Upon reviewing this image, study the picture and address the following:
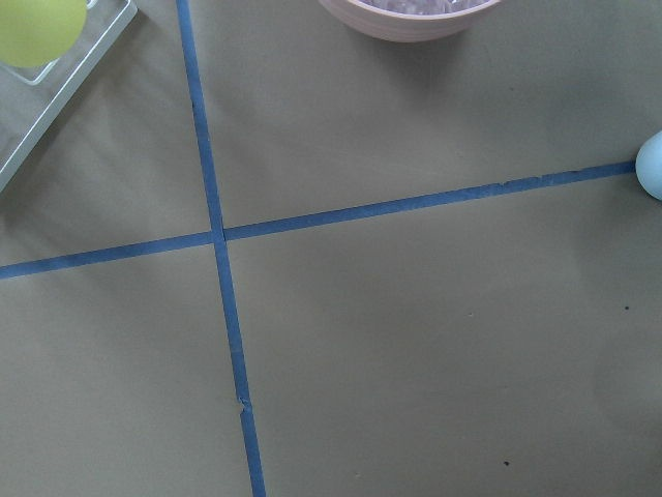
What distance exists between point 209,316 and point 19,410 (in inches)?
6.49

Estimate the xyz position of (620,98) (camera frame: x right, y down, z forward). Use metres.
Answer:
(0.242, -0.128, 0.401)

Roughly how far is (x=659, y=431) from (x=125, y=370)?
1.408 ft

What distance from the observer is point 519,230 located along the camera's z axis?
0.39 metres

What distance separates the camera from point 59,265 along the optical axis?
1.254 feet

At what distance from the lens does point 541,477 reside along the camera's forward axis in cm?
38.1

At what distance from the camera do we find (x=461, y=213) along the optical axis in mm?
392

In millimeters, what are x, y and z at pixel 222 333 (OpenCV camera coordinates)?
(-86, 65, 382)

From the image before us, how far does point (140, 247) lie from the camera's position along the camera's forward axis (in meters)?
0.39

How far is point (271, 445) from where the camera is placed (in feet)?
1.24

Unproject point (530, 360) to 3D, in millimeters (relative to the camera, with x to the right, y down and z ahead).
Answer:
(159, 88, 386)

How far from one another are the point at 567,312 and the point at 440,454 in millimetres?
153

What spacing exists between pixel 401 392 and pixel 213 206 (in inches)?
8.33

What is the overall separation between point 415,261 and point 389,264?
0.02 meters

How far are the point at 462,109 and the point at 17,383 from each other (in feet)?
1.38

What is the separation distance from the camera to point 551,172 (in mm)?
396

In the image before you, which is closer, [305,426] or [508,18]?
[305,426]

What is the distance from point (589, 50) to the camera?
1.323 ft

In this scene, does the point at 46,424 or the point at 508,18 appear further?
the point at 508,18

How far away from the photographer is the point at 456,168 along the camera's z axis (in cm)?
39.5

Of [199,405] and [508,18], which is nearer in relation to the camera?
[199,405]
